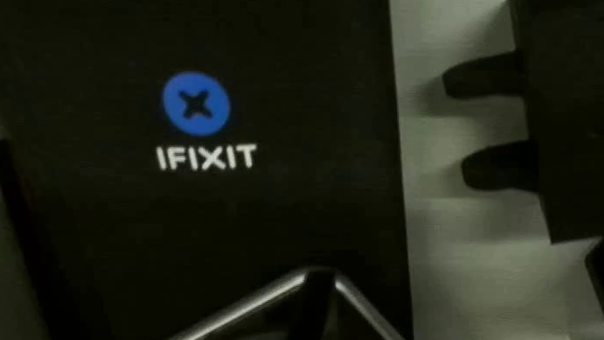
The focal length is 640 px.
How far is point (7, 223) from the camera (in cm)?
23.6
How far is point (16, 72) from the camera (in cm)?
19.6
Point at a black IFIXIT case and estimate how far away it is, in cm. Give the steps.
Pixel: (195, 237)
Edge pixels: (5, 129), (395, 102)
Size in pixels = √((395 - 5)² + (129 - 102)²) = 391 px
Real size ≈ 12.6 cm
Distance from the camera = focal length · real size / size in pixels = 640 · 12.6 / 391 = 20.6 cm
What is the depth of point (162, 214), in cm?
22.0
